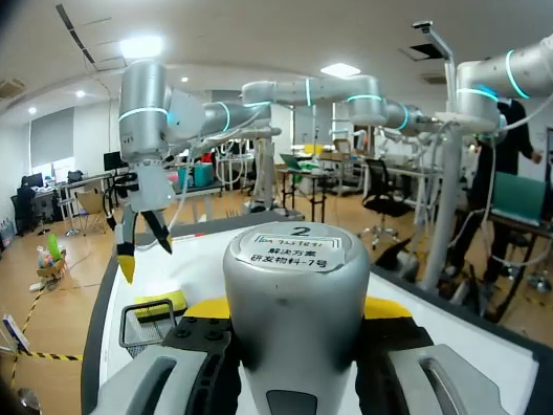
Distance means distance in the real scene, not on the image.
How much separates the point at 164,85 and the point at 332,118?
528.4 centimetres

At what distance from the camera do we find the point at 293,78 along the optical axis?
424.4 centimetres

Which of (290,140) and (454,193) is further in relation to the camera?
(290,140)

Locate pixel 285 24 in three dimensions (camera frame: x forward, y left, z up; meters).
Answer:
(2.117, -0.033, 2.323)

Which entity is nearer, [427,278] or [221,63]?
[427,278]

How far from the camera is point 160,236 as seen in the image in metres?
0.43

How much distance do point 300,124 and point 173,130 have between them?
5.01 m

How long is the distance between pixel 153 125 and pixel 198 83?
15.968ft

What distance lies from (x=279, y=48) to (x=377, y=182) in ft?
8.52

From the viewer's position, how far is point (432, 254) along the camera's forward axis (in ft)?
3.07

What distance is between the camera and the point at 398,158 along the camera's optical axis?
139.70 inches

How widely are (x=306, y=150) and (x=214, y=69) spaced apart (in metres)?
2.77

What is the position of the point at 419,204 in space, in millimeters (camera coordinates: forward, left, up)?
(2671, -2009, 29)

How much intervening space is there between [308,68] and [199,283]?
442.8cm

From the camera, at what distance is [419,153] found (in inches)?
108.63

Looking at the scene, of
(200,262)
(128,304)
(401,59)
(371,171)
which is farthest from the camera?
(401,59)

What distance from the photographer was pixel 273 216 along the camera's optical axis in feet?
2.99

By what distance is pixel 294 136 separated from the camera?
16.465 feet

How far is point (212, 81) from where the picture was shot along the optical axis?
13.666ft

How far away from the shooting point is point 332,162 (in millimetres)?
4480

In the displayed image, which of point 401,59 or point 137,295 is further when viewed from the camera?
point 401,59

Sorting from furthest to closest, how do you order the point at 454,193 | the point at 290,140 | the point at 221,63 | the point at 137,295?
the point at 290,140 > the point at 221,63 > the point at 454,193 > the point at 137,295

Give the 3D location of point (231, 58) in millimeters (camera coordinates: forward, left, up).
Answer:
(3163, 848, 2561)
